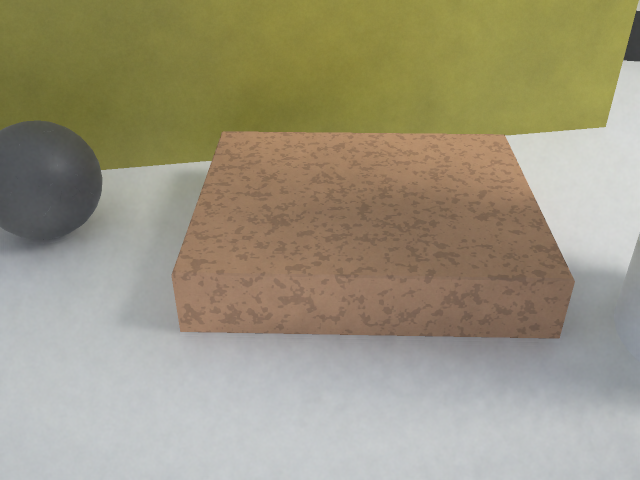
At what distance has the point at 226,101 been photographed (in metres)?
0.377

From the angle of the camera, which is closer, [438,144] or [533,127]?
[438,144]

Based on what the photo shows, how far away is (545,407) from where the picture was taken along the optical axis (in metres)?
0.236

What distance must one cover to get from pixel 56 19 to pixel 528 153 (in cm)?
27.7

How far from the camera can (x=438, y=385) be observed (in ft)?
0.804

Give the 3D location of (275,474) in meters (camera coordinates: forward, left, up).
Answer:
(0.213, 0.014, -0.076)

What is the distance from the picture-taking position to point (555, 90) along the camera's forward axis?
41.3cm

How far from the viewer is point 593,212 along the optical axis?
1.136 feet

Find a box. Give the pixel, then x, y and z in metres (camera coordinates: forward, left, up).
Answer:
(369,239), at (0.271, -0.020, 0.000)

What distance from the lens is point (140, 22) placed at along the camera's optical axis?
0.344 meters

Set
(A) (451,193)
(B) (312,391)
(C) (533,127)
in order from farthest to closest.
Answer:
1. (C) (533,127)
2. (A) (451,193)
3. (B) (312,391)

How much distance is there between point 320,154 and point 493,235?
0.103m

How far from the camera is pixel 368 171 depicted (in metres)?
0.320

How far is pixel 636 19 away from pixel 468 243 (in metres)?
0.366

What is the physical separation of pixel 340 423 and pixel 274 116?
0.211m

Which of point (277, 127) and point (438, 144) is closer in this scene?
point (438, 144)

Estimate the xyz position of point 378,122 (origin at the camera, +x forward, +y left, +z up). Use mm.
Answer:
(402, -36, 72)

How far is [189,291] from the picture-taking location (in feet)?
0.842
